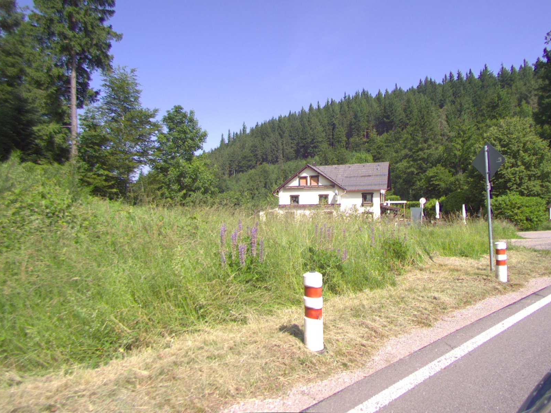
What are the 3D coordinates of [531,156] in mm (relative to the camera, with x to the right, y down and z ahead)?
(28125, -5335, 36746)

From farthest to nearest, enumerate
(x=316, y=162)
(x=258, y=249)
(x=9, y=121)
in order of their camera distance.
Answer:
(x=316, y=162) > (x=9, y=121) > (x=258, y=249)

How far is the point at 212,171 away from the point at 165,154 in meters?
4.71

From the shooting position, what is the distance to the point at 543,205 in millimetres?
33205

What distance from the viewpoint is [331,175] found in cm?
5033

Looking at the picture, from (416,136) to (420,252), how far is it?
70.8m

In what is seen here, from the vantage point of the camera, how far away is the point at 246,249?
5.37 meters

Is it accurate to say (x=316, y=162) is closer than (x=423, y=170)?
Yes

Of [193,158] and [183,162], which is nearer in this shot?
[193,158]

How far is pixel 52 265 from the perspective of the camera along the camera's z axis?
455 cm

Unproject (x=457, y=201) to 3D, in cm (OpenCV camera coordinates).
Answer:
(2366, -64, 4389)

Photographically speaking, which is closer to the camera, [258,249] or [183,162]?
[258,249]

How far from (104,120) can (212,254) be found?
24434 mm

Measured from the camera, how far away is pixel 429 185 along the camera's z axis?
63722 millimetres

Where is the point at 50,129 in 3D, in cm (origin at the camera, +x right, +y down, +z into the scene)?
(-1527, -506, 2363)

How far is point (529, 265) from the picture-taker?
25.6 feet

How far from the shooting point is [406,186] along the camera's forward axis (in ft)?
250

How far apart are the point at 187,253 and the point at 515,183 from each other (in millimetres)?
42083

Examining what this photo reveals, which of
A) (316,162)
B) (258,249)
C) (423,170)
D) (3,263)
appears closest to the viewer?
(3,263)

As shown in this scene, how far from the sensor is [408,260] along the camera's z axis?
8223 mm

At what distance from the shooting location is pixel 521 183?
3715 centimetres

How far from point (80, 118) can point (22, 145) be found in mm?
11880

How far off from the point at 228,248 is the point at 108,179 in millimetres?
26017
